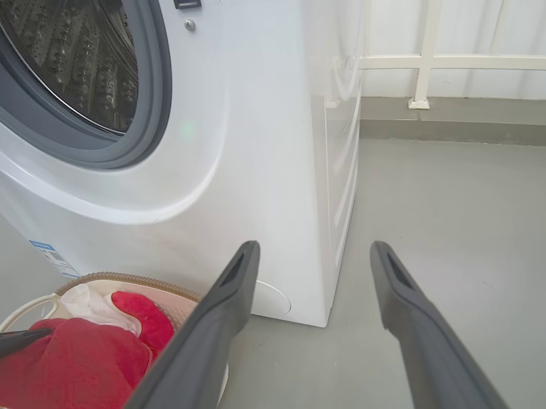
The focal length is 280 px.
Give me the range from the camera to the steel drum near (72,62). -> 61.5 centimeters
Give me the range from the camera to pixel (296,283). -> 39.5 centimeters
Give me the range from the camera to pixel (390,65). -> 102.8 centimeters
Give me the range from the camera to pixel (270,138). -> 26.6 centimeters
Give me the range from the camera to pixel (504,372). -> 36.3 centimeters
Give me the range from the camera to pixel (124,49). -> 70.6 centimeters
